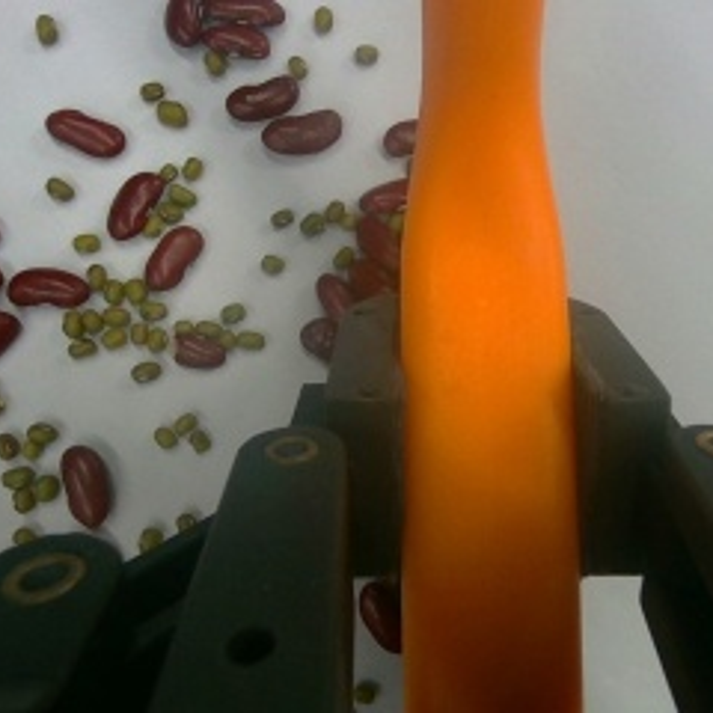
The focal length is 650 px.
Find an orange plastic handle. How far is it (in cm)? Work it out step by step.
Pixel: (485, 331)
Endpoints: (403, 358), (570, 354)
Size in pixels = √((570 - 403)² + (358 - 354)²) = 167 px
True size ≈ 2.0 cm
Depth = focal length · true size / size in pixels = 650 · 2.0 / 167 = 7.8 cm
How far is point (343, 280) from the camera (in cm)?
14.6
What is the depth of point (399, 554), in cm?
7.8
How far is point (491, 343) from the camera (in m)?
0.076
